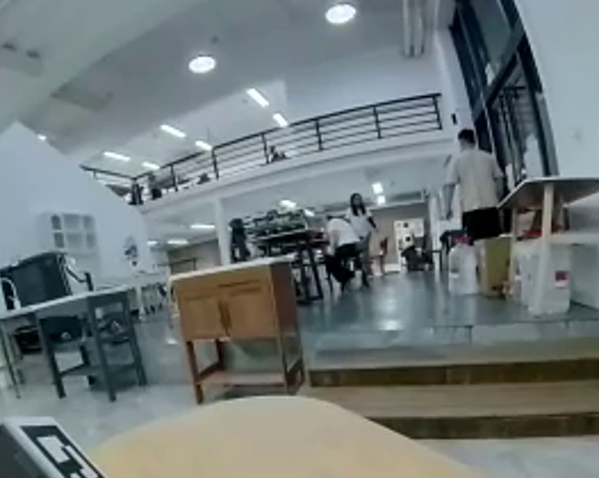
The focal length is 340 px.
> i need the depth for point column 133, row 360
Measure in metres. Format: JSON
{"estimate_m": 2.27}
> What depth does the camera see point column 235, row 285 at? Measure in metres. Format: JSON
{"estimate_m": 1.70}
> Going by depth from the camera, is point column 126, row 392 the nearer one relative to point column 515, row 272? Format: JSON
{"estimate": true}
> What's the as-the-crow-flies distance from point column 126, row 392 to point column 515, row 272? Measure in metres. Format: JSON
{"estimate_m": 3.08}
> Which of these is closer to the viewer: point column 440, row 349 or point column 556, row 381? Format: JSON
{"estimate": "point column 556, row 381"}
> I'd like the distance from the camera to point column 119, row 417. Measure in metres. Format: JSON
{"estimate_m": 1.64}
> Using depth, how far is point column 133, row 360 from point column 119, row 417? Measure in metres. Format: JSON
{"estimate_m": 0.67}
